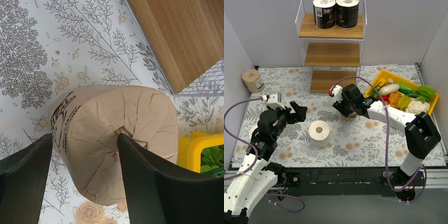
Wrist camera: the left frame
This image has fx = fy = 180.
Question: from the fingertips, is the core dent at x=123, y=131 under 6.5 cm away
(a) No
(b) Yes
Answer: b

